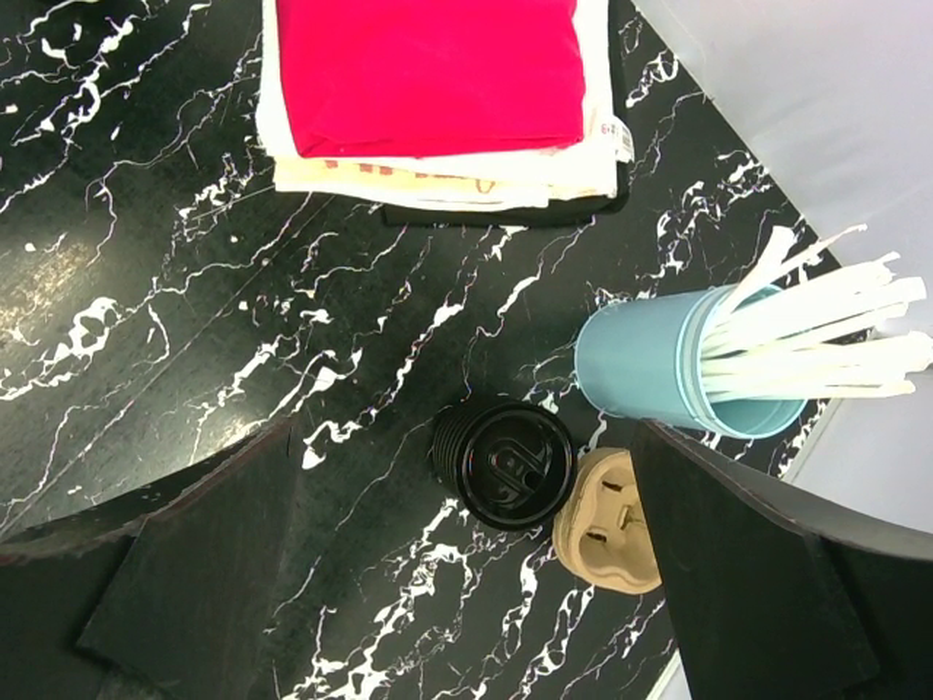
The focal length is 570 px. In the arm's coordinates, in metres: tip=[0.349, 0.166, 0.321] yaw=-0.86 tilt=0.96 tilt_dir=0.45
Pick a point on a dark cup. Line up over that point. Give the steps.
Dark cup: at (503, 455)
Where the gripper would land: (335, 400)
Error right in the picture: about 0.111 m
Error up in the picture: about -0.039 m
Picture right, in the arm's axes = (cos(yaw), sin(yaw)) = (cos(-0.86), sin(-0.86)) = (0.652, -0.758)
Picture up, in the arm's axes = (-sin(yaw), cos(yaw)) = (0.758, 0.652)
Move = error right * picture right + error up * picture up = 0.111 * (0.652, -0.758) + (-0.039) * (0.758, 0.652) = (0.043, -0.110) m
Goal = tip + move = (0.349, 0.166) + (0.043, -0.110) = (0.392, 0.056) m
Distance to move = sqrt(0.043^2 + (-0.110)^2) = 0.118 m
Lined up to begin with (within 0.02 m)? 0.118 >= 0.02, so no
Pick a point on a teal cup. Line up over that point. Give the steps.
Teal cup: at (636, 356)
Where the gripper would land: (335, 400)
Error right in the picture: about 0.212 m
Error up in the picture: about 0.031 m
Picture right, in the arm's axes = (cos(yaw), sin(yaw)) = (cos(-0.86), sin(-0.86)) = (0.652, -0.758)
Picture up, in the arm's axes = (-sin(yaw), cos(yaw)) = (0.758, 0.652)
Move = error right * picture right + error up * picture up = 0.212 * (0.652, -0.758) + 0.031 * (0.758, 0.652) = (0.162, -0.140) m
Goal = tip + move = (0.349, 0.166) + (0.162, -0.140) = (0.511, 0.026) m
Distance to move = sqrt(0.162^2 + (-0.140)^2) = 0.214 m
Lined up to begin with (within 0.02 m)? 0.214 >= 0.02, so no
